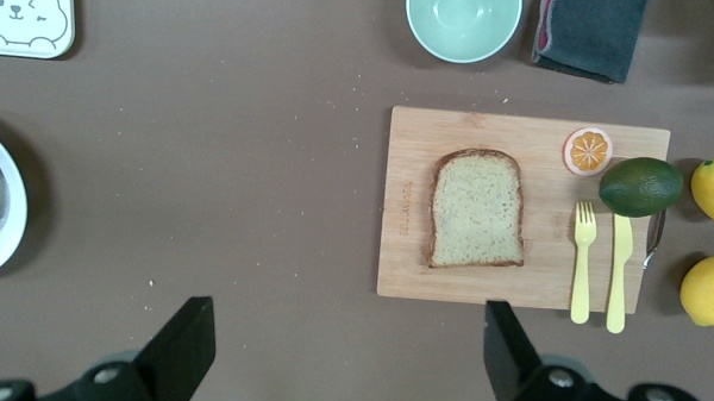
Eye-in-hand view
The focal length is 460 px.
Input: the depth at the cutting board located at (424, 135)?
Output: Approximately 54.3 cm
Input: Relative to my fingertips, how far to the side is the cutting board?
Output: Right: 6.2 cm
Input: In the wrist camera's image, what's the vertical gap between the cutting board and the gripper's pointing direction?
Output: Up: 2.5 cm
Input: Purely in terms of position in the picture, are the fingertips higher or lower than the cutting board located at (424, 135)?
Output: Lower
